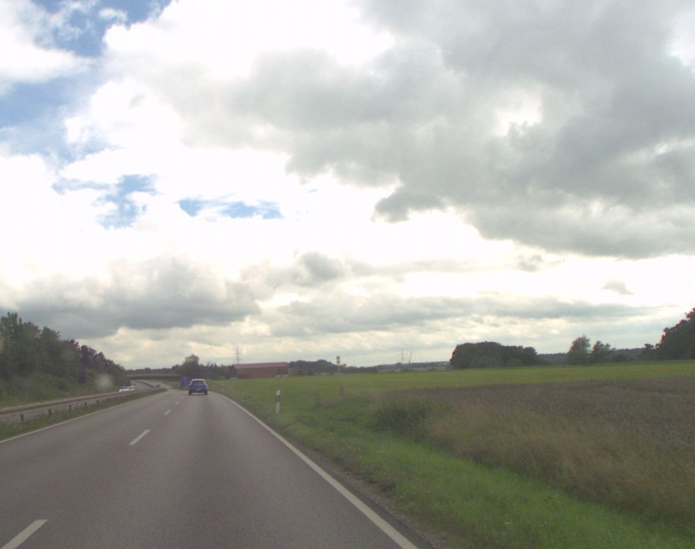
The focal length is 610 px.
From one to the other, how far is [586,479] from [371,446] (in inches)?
160

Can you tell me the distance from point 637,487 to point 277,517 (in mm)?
4945

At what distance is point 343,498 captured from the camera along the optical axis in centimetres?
747

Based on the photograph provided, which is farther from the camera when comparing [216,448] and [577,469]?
[216,448]

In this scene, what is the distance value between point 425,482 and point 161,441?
25.6 feet

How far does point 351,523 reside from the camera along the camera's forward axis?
6.23m

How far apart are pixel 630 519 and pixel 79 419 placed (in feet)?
65.3

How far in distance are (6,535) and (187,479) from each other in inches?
140

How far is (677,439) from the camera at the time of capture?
10.5 m

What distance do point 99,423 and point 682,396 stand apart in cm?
1830

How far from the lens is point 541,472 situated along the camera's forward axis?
429 inches

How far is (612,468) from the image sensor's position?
30.2 ft

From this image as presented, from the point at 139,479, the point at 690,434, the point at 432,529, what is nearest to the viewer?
the point at 432,529

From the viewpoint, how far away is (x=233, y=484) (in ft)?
26.9

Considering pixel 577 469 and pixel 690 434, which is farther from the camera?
pixel 690 434

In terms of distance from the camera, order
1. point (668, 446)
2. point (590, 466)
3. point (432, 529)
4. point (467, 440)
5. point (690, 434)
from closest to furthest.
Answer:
point (432, 529), point (590, 466), point (668, 446), point (690, 434), point (467, 440)

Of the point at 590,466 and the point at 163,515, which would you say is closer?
the point at 163,515

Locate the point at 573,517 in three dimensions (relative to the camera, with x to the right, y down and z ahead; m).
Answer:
(2.29, 2.56, 6.91)

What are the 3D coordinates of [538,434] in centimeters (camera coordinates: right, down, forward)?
(314, 277, 1137)

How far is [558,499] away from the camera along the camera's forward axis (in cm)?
836

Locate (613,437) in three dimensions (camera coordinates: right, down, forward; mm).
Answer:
(4127, 2682, 10946)

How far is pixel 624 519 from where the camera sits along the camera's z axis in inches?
292

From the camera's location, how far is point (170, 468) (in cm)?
961
